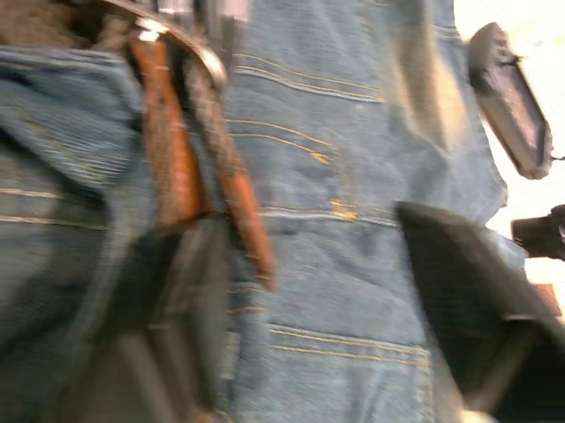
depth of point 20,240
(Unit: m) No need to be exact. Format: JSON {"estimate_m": 0.08}
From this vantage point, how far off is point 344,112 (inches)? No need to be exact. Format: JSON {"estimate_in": 8}
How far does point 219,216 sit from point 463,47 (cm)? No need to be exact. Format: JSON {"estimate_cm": 44}
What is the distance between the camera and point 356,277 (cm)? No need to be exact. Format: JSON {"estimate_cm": 18}
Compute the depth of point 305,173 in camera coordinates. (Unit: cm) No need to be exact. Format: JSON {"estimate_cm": 17}
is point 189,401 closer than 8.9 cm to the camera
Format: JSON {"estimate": true}
